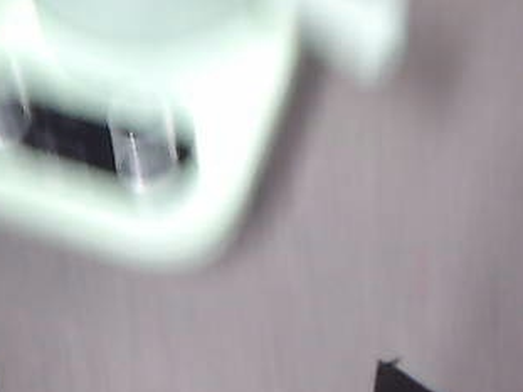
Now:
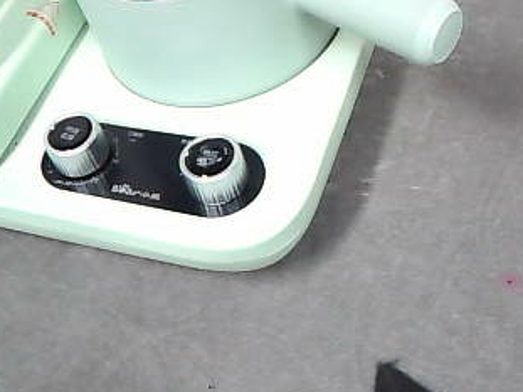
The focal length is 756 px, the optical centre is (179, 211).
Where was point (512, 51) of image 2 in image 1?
[449, 26]
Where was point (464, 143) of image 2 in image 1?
[395, 123]
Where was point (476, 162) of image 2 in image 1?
[404, 144]
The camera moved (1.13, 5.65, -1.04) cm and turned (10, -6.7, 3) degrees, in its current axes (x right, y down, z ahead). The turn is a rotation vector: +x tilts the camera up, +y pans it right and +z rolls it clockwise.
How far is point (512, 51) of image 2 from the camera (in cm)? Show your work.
In image 1: (449, 26)
Lens distortion: small
With the camera's turn undone = (449, 26) rotated by (-10, 6.7, -3) degrees = (537, 140)
Disparity in y = 140 - 51 = 89 px
Pixels from centre = 140 - 211 = -71 px
Depth = (focal length · move down - pixels from centre · move ahead) / disparity = (756 · 5.65 - (-71) · (-1.04)) / 89 = (4271.4 - 73.84) / 89 = 4197.56 / 89 = 47.2 cm
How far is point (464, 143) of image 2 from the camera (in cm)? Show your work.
In image 1: (395, 123)
Lens distortion: small
With the camera's turn undone = (395, 123) rotated by (-10, 6.7, -3) degrees = (491, 241)
Disparity in y = 241 - 143 = 98 px
Pixels from centre = 241 - 211 = 30 px
Depth = (focal length · move down - pixels from centre · move ahead) / disparity = (756 · 5.65 - 30 · (-1.04)) / 98 = (4271.4 - (-31.2)) / 98 = 4302.6 / 98 = 43.9 cm
